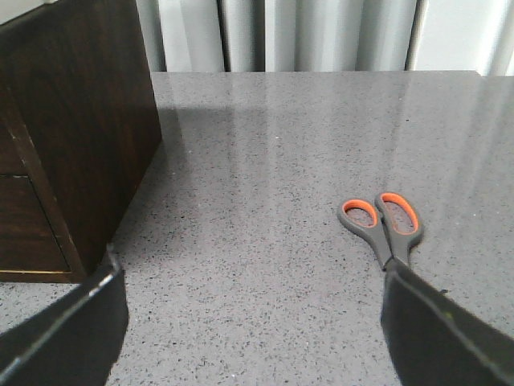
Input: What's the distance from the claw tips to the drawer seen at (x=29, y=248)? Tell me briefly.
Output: Estimated at 27.4 centimetres.
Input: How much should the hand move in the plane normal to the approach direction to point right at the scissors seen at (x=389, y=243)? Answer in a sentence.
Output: Move the gripper 12.2 centimetres to the right and 10.8 centimetres down.
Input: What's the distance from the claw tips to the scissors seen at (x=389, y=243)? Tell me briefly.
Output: Estimated at 27.5 centimetres.
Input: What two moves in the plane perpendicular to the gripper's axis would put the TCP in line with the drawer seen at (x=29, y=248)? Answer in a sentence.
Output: In the gripper's own frame, pointing the fingers straight at the drawer seen at (x=29, y=248) calls for a shift of 18.3 centimetres to the left and 8.9 centimetres down.
